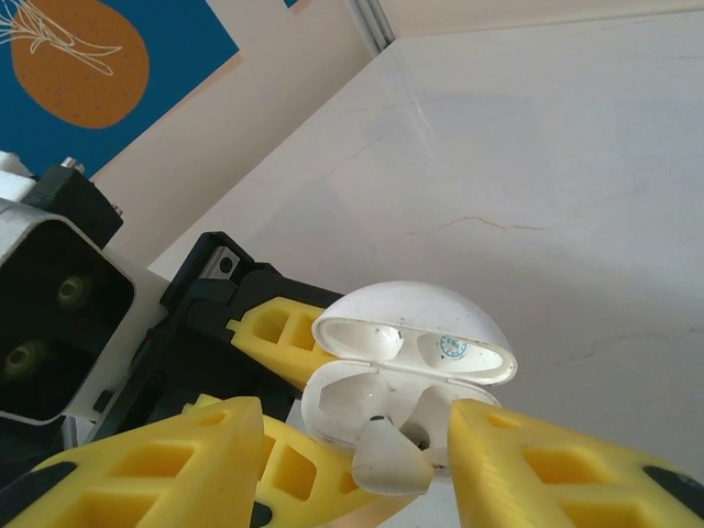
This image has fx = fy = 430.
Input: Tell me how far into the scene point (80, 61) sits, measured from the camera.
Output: about 55.8 centimetres
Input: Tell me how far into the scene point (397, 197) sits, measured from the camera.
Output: about 44.0 centimetres
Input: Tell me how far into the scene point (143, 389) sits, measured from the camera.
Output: about 13.2 centimetres
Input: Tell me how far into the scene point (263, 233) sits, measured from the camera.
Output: about 52.7 centimetres
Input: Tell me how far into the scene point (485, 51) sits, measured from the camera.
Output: about 54.9 centimetres
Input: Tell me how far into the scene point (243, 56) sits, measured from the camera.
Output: about 67.2 centimetres
